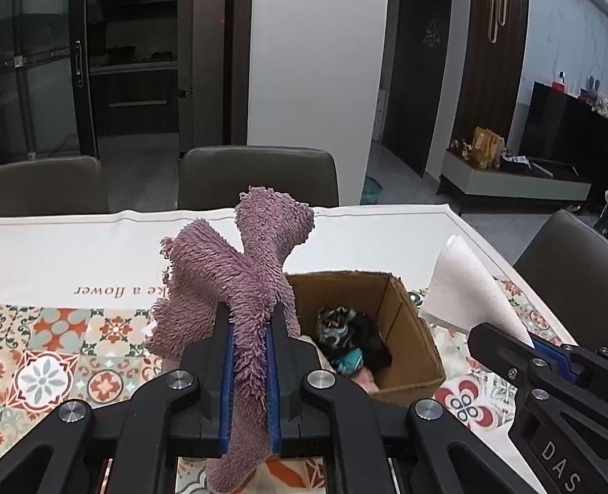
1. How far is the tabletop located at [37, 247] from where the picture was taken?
21.8 in.
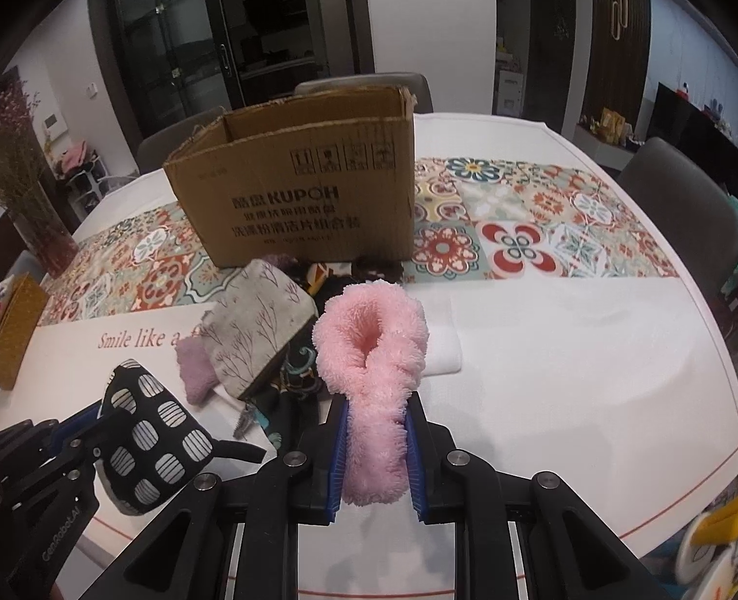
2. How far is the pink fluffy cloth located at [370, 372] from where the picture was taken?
4.4 in.
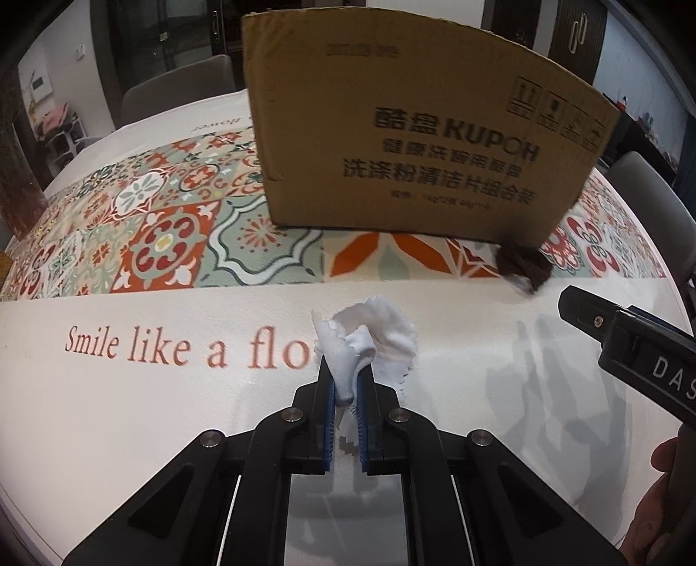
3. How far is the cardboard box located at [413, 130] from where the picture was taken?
4.7 in.
